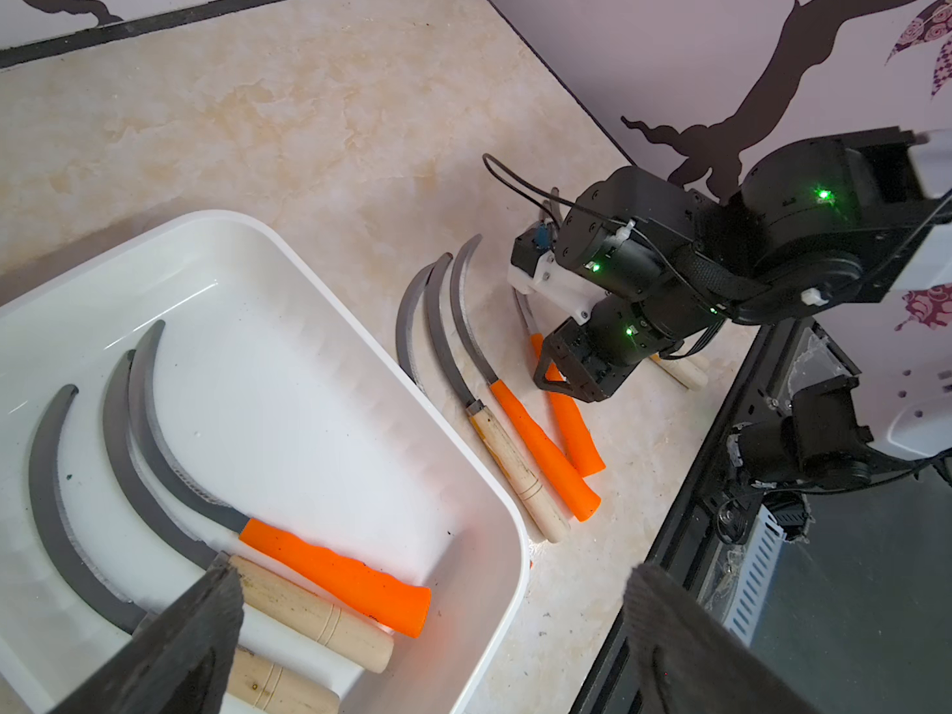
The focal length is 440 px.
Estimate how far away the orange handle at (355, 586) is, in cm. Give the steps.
Real size ≈ 14.3 cm
Opposite edges: (242, 541), (427, 615)
Apparent size = √((427 - 242)² + (615 - 541)²) = 199 px
Depth = focal length × real size / apparent size = 440 × 14.3 / 199 = 31.6 cm
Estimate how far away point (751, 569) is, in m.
0.467
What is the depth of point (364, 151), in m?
0.487
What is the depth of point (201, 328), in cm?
35.4
